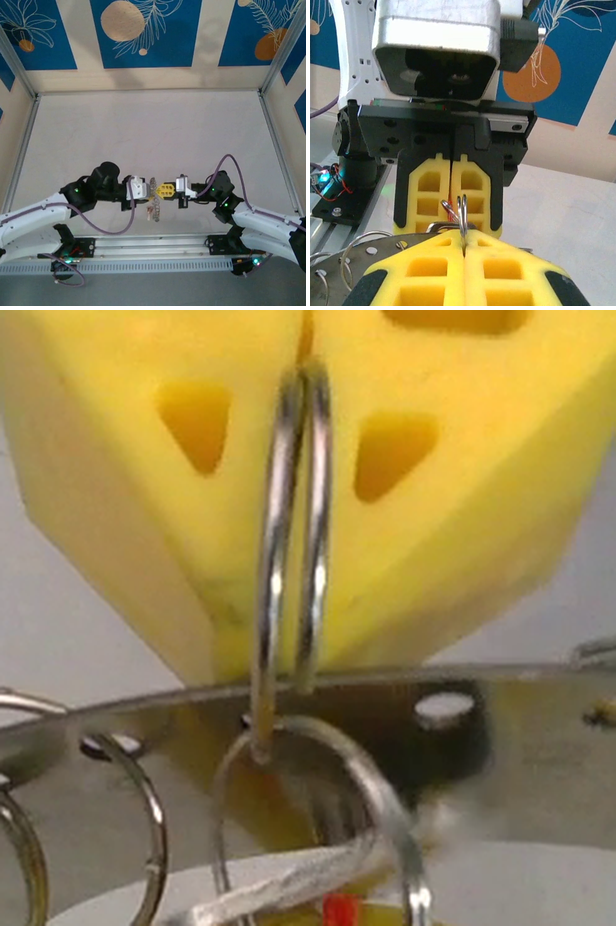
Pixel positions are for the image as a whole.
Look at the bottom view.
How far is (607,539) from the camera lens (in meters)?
0.319

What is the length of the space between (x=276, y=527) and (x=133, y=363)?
0.56 inches

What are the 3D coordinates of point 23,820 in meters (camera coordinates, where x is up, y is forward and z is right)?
(-0.015, 0.076, -0.022)

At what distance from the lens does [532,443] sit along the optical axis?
0.063 m

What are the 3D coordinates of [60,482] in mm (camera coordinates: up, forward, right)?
(10, 70, -18)

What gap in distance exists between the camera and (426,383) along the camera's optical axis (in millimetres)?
61

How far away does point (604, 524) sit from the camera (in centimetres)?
32.3

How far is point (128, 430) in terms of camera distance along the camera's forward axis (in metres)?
0.061

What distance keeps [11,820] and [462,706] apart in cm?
3.6

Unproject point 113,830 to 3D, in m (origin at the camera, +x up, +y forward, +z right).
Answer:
(-0.017, 0.078, -0.015)

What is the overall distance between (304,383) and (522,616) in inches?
10.11

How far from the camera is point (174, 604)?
0.208 feet

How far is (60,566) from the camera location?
354mm

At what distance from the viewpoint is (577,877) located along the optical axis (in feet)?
0.859

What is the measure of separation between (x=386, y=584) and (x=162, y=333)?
0.84 inches

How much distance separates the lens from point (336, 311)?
0.204ft
